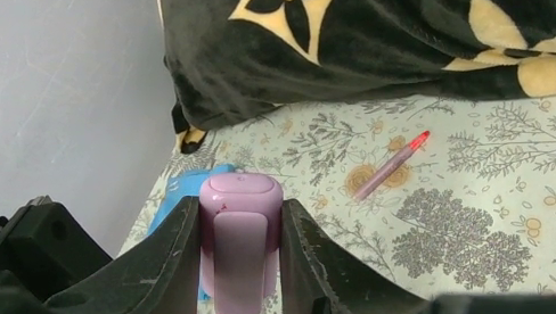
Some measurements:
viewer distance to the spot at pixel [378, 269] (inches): 19.1
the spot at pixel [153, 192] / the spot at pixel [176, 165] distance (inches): 2.3
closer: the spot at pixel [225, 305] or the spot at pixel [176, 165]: spot at pixel [225, 305]
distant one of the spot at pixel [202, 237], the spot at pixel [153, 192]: spot at pixel [153, 192]
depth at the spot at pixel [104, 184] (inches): 31.1
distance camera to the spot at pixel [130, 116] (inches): 31.9
